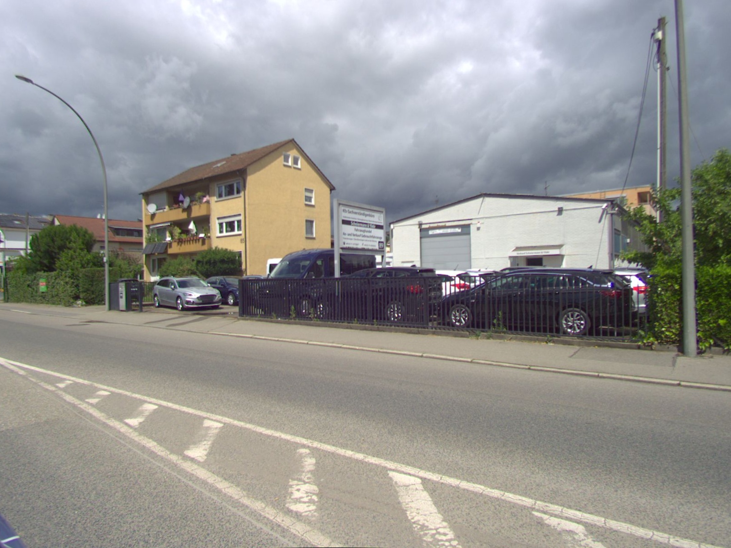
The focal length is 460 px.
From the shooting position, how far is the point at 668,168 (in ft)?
32.4

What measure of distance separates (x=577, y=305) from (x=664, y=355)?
183 cm

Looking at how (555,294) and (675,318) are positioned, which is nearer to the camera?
(675,318)

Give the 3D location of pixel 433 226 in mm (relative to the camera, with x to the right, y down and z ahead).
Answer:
(4961, -3411, 34167)

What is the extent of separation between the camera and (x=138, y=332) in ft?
43.3

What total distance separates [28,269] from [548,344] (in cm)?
3114

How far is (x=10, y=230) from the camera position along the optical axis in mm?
70508

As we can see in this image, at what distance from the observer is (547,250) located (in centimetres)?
2817

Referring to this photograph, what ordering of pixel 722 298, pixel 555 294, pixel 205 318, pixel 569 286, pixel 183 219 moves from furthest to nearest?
pixel 183 219, pixel 205 318, pixel 569 286, pixel 555 294, pixel 722 298

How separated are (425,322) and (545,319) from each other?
8.93ft

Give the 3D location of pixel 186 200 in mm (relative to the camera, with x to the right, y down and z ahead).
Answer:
(-14621, -5845, 36208)

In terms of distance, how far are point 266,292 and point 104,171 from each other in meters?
12.1

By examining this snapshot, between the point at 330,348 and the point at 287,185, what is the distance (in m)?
28.3

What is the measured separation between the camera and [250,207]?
1307 inches

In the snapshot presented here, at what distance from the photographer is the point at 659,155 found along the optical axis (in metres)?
9.89

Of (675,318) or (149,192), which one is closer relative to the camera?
(675,318)

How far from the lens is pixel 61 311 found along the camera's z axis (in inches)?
869

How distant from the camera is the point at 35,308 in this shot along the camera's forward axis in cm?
2461

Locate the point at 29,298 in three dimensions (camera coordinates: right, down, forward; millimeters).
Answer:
(-21371, 1535, 27543)

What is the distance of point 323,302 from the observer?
526 inches

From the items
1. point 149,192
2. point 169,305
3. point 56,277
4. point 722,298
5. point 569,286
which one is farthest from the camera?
point 149,192

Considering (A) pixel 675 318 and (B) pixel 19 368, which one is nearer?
(B) pixel 19 368

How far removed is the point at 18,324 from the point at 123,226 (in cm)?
5729
